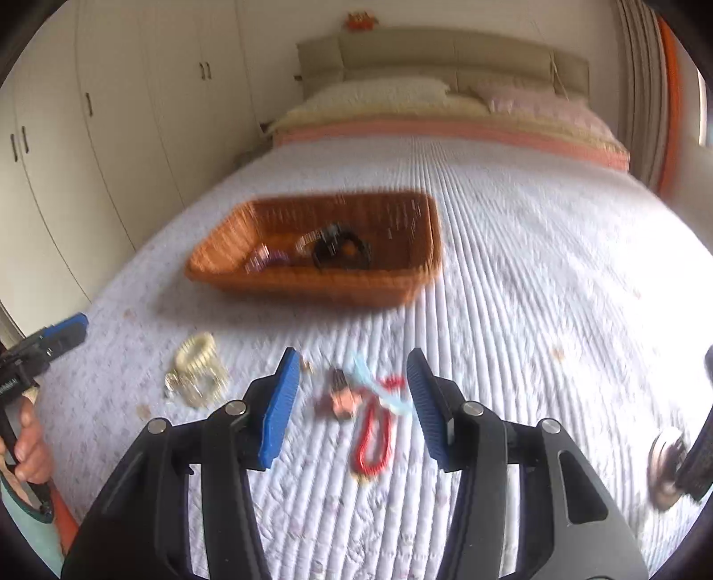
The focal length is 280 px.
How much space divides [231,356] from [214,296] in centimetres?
11.6

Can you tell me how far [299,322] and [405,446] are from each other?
16.5 cm

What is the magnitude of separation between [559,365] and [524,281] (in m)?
0.121

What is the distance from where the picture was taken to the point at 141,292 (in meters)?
0.368

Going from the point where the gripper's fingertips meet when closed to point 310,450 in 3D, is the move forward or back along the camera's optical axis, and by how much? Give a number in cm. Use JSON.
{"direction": "forward", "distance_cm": 5.5}

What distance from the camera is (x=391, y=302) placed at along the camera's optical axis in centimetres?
26.7

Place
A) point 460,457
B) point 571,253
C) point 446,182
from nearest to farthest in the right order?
point 460,457 → point 571,253 → point 446,182

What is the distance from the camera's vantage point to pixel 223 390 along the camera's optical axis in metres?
0.229

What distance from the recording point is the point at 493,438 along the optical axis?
0.204 ft

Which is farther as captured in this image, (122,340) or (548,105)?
(548,105)

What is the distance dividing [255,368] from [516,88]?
1.469 m

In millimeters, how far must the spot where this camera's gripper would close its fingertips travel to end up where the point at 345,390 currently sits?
95

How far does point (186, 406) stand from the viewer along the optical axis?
21.6cm

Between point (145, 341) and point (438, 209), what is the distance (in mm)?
497

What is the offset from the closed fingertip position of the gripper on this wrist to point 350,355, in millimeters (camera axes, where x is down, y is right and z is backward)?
(23, -5, -120)

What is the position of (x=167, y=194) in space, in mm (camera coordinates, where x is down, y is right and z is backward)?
(-513, -1006, -1161)

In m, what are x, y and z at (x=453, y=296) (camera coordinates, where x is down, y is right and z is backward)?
(0.007, 0.107, -0.288)

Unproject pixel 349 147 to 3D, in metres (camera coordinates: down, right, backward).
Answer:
(-0.491, -0.021, -0.861)

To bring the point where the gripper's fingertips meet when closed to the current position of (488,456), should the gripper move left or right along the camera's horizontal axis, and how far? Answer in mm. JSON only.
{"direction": "right", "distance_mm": 34}

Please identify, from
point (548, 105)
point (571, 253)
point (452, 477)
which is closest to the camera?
point (452, 477)

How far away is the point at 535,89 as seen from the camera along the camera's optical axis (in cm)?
102.1

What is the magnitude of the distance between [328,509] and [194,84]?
1.924 m

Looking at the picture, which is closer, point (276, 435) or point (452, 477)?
point (276, 435)

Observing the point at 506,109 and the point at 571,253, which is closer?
the point at 571,253

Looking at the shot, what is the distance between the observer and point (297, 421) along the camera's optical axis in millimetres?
204

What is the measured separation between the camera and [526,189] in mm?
503

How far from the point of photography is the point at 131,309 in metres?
0.337
